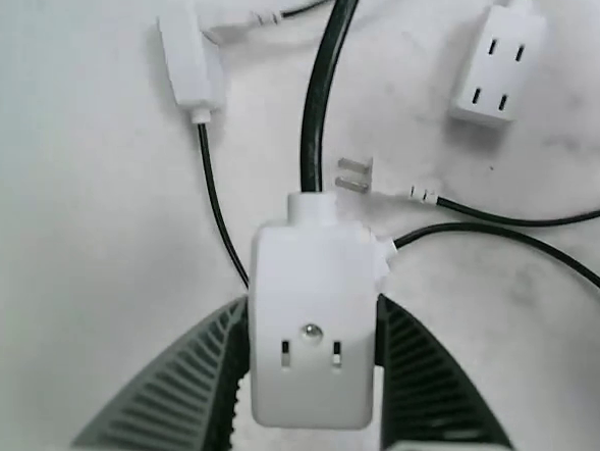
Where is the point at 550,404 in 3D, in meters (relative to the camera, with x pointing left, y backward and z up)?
(-0.132, -0.244, -0.095)

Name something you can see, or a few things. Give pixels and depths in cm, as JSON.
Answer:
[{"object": "white outlet socket", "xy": [310, 340], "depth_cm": 11.2}, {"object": "loose two-prong plug", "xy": [353, 178], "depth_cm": 24.3}, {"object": "double socket", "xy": [498, 59], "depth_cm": 20.5}]

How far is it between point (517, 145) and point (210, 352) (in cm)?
19.1

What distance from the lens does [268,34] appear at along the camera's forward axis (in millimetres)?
239

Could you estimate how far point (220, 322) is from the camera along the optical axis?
11.2 centimetres

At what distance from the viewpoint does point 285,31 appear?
23.7cm

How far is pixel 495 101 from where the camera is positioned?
8.16 inches

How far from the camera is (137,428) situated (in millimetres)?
81

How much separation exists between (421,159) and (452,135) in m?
0.019

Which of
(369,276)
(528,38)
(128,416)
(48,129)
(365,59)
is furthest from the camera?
(48,129)

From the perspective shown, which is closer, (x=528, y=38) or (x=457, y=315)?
(x=528, y=38)

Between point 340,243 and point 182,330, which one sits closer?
point 340,243

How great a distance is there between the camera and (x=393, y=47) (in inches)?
9.05

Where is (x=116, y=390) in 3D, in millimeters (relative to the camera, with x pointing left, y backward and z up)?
(115, -289, -103)

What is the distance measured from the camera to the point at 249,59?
0.243m

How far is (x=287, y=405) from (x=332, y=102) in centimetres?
16.7

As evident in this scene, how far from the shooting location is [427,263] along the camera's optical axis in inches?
9.60

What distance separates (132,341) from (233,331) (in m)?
0.196
